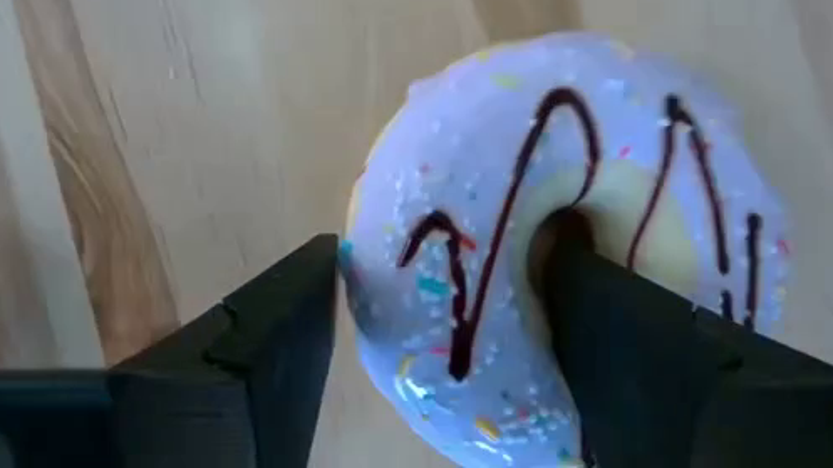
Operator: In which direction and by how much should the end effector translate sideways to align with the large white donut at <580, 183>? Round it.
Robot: 2cm to the right to line up with the large white donut at <580, 183>.
